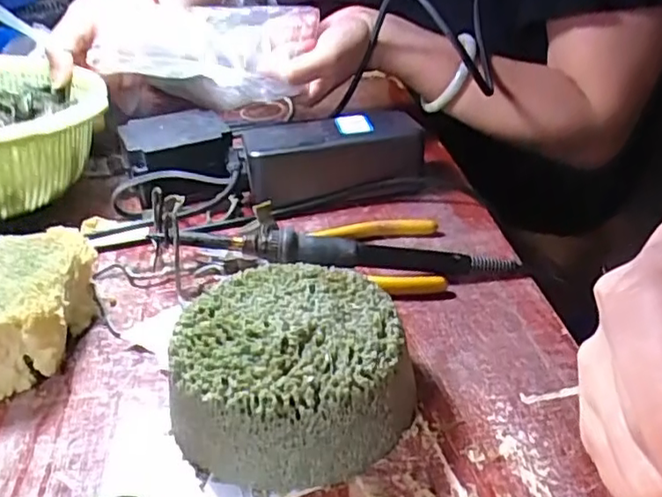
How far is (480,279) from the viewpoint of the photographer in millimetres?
362

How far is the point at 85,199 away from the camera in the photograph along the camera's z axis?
481mm

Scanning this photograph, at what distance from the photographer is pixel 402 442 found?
26.2cm

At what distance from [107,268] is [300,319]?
0.612 feet

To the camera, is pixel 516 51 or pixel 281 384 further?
pixel 516 51

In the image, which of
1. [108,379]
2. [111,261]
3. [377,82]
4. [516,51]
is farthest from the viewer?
[377,82]

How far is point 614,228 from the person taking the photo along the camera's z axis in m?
0.71

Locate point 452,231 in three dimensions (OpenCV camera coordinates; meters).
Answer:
(0.083, -0.012, 0.414)

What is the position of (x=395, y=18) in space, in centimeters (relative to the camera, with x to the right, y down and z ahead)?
(5.2, -18.4, 48.9)

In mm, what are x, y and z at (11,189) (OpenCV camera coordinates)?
(-215, -39, 410)

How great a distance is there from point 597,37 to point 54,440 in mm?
463

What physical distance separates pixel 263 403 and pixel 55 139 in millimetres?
265

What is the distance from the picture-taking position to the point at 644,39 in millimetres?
500

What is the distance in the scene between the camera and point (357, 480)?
24.8 cm

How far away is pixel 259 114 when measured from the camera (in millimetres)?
618

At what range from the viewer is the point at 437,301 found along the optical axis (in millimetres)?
347

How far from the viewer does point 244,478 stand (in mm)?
244

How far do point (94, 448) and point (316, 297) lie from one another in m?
0.12

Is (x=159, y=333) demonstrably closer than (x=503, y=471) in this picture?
No

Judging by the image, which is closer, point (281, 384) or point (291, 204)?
point (281, 384)

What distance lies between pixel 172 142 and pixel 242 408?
27.4 cm

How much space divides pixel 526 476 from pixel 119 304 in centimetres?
24.4

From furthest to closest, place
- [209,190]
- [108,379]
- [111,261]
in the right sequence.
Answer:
[209,190], [111,261], [108,379]
